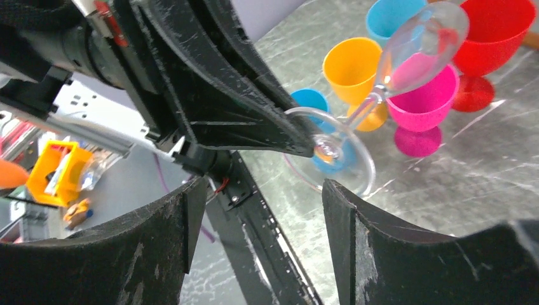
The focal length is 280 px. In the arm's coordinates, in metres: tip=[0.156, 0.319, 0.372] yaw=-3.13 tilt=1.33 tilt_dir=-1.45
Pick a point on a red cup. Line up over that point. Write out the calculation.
Red cup: at (502, 18)
Where the gripper would land: (361, 249)
Gap right in the picture ≈ 0.232 m
Gap up in the picture ≈ 0.259 m
Picture right, in the arm's axes = (cos(yaw), sin(yaw)) = (cos(-3.13), sin(-3.13)) = (-1.000, -0.012)
Picture up, in the arm's axes = (-sin(yaw), cos(yaw)) = (0.012, -1.000)
Move = gap right × picture right + gap up × picture up = 0.232 × (-1.000, -0.012) + 0.259 × (0.012, -1.000) = (-0.229, -0.262) m
New position = tip + move = (0.156, 0.319) + (-0.229, -0.262) = (-0.073, 0.057) m
Length of the move = √((-0.229)² + (-0.262)²) = 0.348 m
Lined up before moving (within 0.02 m)? 0.348 ≥ 0.02, so no
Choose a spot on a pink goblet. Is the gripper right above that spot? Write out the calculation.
Pink goblet: at (431, 95)
Where the gripper would land: (361, 249)
Gap right in the picture ≈ 0.137 m
Gap up in the picture ≈ 0.189 m
Picture right, in the arm's axes = (cos(yaw), sin(yaw)) = (cos(-3.13), sin(-3.13)) = (-1.000, -0.012)
Picture up, in the arm's axes = (-sin(yaw), cos(yaw)) = (0.012, -1.000)
Move = gap right × picture right + gap up × picture up = 0.137 × (-1.000, -0.012) + 0.189 × (0.012, -1.000) = (-0.135, -0.191) m
New position = tip + move = (0.156, 0.319) + (-0.135, -0.191) = (0.021, 0.128) m
Length of the move = √((-0.135)² + (-0.191)²) = 0.234 m
Lined up (within 0.02 m)? 0.234 ≥ 0.02, so no
